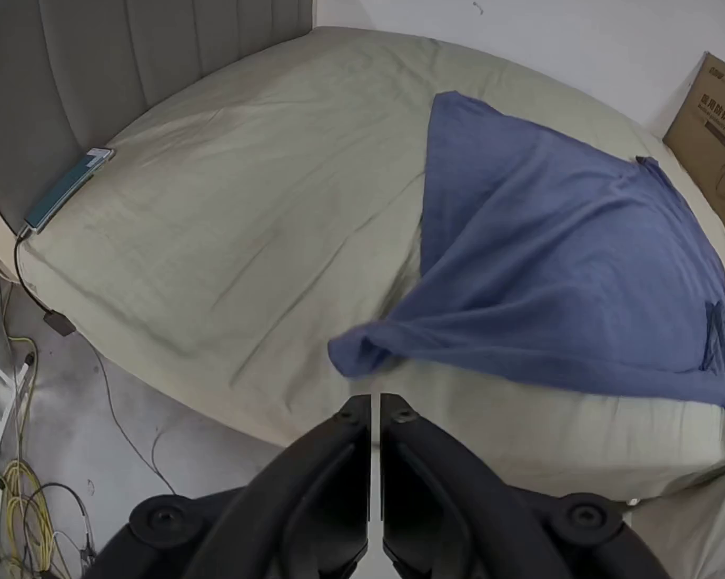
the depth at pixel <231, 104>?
387 mm from the camera.
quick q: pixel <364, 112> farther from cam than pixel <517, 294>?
yes
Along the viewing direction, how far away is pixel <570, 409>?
It's about 179 mm away.
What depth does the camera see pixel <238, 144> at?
320 mm from the camera.
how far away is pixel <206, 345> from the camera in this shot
The depth is 188 mm.
